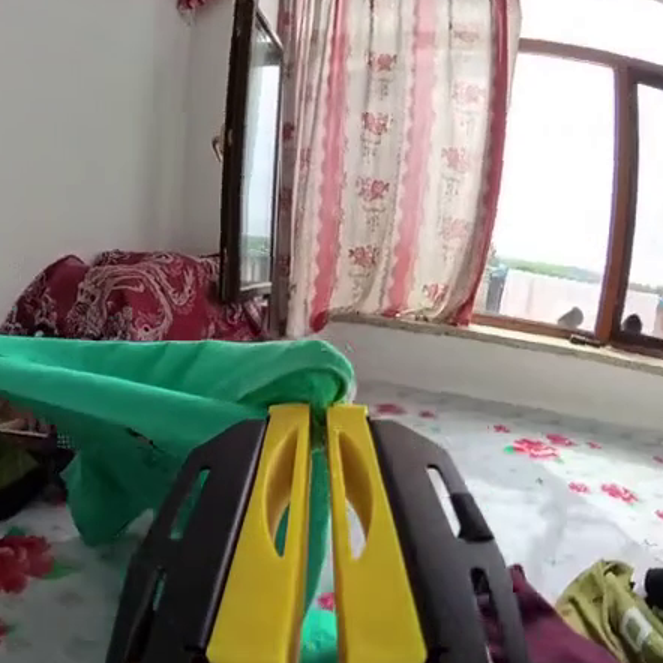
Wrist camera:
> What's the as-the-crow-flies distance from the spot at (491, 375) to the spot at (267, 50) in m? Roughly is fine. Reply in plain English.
Approximately 2.4 metres.
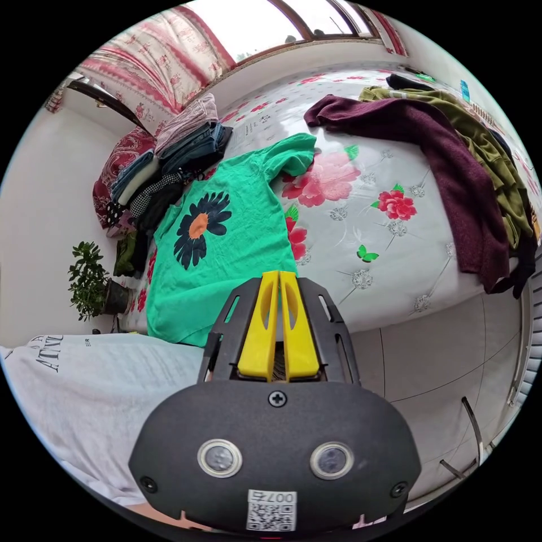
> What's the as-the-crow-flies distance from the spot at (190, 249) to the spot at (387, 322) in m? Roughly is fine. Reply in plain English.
Approximately 0.7 metres.
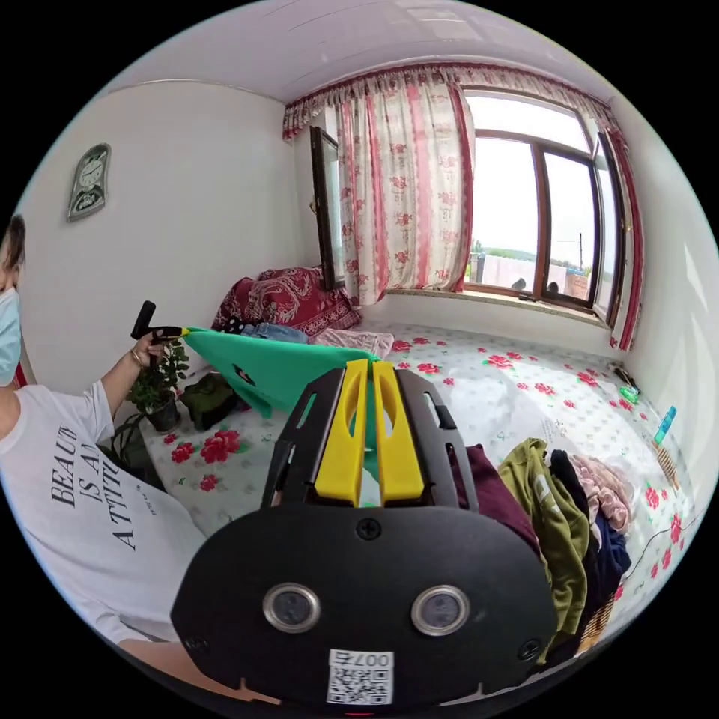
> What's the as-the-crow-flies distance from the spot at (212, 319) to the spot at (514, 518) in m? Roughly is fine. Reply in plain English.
Approximately 2.5 metres.
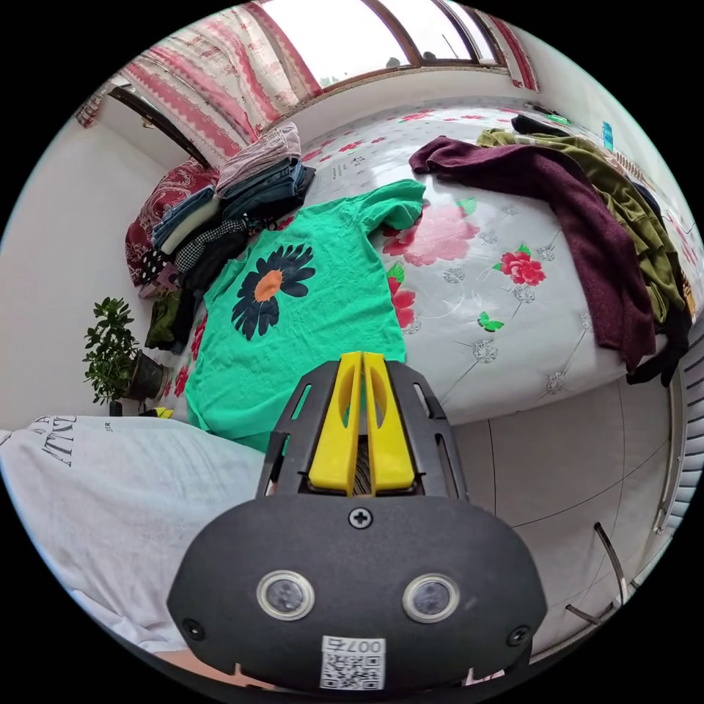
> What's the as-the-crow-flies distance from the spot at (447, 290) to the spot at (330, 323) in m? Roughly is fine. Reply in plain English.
Approximately 0.3 metres.
